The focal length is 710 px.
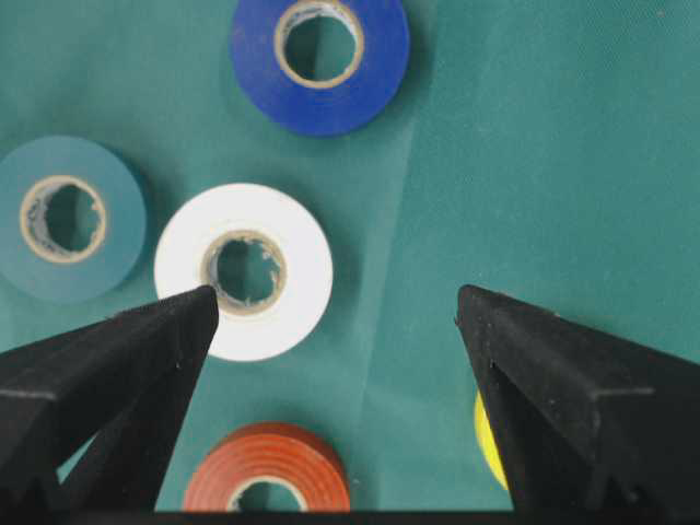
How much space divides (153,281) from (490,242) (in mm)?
149

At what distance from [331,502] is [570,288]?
0.458 feet

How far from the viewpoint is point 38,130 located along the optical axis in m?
0.305

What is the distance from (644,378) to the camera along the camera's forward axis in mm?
90

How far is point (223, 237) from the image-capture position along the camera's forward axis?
0.295 metres

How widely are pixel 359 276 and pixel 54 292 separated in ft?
0.427

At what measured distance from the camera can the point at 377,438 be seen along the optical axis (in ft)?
1.053

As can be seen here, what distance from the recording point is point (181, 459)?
12.73 inches

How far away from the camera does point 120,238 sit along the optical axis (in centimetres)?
29.8

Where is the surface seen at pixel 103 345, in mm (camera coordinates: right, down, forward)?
(-36, 11, 106)

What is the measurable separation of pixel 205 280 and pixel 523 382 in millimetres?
208

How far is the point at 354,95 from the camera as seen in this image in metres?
0.286

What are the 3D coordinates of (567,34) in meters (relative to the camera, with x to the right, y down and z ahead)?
(0.093, -0.100, 0.298)

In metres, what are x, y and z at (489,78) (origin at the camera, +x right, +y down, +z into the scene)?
(0.060, -0.083, 0.300)

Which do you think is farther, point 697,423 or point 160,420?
point 160,420

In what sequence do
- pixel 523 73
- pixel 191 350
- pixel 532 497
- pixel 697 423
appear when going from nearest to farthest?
pixel 697 423 → pixel 532 497 → pixel 191 350 → pixel 523 73

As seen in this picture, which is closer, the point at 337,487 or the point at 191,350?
the point at 191,350

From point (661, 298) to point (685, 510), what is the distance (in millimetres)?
254

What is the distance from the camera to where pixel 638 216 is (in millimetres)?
307

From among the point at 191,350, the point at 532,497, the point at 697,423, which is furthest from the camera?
the point at 191,350

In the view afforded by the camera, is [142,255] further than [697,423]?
Yes

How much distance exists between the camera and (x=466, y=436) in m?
0.320

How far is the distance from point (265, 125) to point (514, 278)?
127mm
